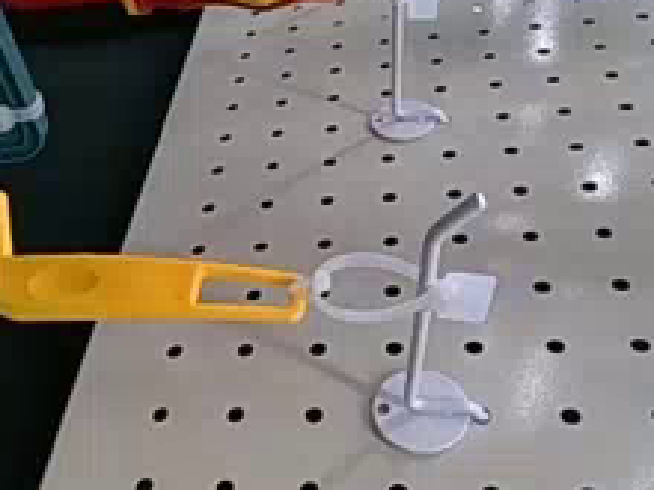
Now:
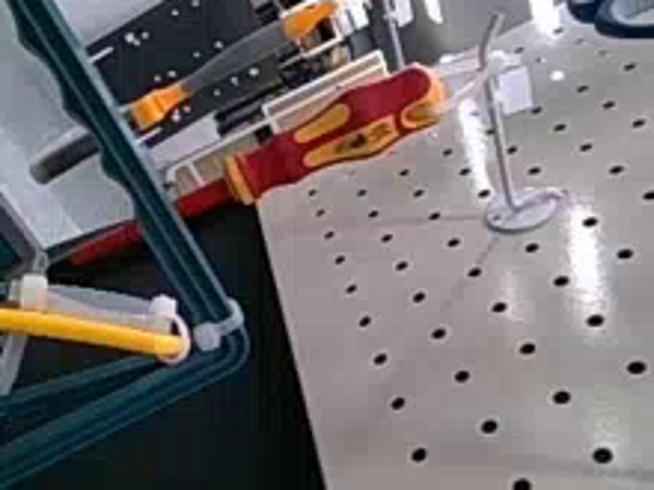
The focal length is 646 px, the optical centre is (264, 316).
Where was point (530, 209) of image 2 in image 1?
[411, 123]
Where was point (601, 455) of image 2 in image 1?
[317, 349]
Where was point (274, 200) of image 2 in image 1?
[217, 28]
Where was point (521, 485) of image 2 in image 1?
[245, 349]
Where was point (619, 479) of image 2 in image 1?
[317, 371]
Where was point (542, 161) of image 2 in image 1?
[451, 82]
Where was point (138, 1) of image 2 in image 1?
out of view
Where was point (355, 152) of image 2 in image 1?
out of view
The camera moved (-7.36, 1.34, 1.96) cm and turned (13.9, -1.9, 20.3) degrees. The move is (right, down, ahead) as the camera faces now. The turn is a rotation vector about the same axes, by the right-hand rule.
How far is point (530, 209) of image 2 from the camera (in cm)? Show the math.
In image 1: (411, 123)
Lens distortion: small
With the camera's turn undone = (411, 123) rotated by (-13.9, 1.9, -20.3) degrees = (379, 241)
Shift in x = 379 − 530 = -151 px
Pixels from centre = 379 − 264 = 115 px
Depth = (focal length × move right − pixels from centre × move ahead) ÷ shift = (646 × (-7.36) − 115 × 1.96) ÷ (-151) = (-4754.56 − 225.4) ÷ (-151) = -4979.96 ÷ (-151) = 33.0 cm
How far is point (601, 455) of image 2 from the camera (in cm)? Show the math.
In image 1: (317, 349)
Lens distortion: small
With the camera's turn undone = (317, 349) rotated by (-13.9, 1.9, -20.3) degrees = (378, 483)
Shift in x = 378 − 601 = -223 px
Pixels from centre = 378 − 264 = 114 px
Depth = (focal length × move right − pixels from centre × move ahead) ÷ shift = (646 × (-7.36) − 114 × 1.96) ÷ (-223) = (-4754.56 − 223.44) ÷ (-223) = -4978 ÷ (-223) = 22.3 cm
